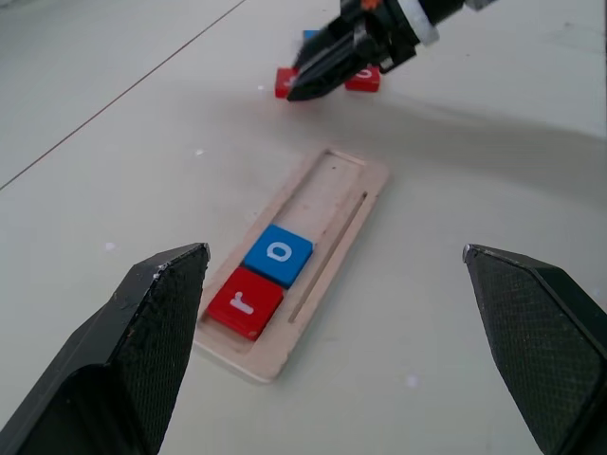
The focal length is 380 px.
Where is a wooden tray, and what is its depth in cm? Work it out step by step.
Location: (323, 204)
Endpoints: (247, 234), (331, 281)
Size in pixels = sqrt((331 - 247)^2 + (281 - 234)^2) = 96 px
Actual size: about 6.0 cm
Depth = focal length * actual size / size in pixels = 380 * 6.0 / 96 = 23.8 cm
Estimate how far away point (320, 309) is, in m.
0.207
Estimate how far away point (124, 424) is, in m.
0.062
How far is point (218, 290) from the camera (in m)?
0.207
